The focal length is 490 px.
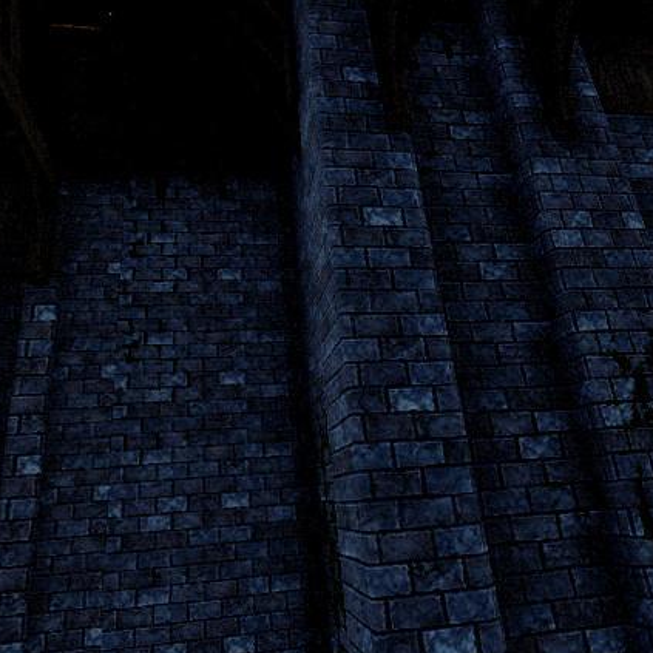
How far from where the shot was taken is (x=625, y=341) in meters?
4.08

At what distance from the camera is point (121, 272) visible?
22.3 ft

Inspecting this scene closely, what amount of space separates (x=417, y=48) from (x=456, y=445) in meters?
4.08

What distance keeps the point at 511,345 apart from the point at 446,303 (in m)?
0.63

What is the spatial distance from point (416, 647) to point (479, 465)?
132 cm

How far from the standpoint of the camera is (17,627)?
518 cm

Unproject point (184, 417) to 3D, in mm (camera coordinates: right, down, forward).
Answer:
(-1856, 1176, 6328)

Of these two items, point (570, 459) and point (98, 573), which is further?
point (98, 573)

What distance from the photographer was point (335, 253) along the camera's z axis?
150 inches

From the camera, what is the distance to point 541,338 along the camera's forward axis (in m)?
4.28

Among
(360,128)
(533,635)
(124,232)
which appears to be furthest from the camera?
(124,232)

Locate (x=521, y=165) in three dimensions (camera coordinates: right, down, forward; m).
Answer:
(1.78, -1.49, 4.66)

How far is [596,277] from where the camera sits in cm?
424

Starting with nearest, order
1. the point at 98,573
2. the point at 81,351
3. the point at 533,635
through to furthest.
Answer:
the point at 533,635 → the point at 98,573 → the point at 81,351

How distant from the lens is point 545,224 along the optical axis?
4.37m

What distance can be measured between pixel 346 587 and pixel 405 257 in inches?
98.9

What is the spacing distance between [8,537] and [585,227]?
6.76 metres

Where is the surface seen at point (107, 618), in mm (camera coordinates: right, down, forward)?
(-2464, 3261, 5437)

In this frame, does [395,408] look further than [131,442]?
No

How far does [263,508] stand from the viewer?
243 inches

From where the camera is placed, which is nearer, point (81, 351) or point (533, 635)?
point (533, 635)

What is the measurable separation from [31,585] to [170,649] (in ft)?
5.61

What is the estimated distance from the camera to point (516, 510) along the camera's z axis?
3.73m
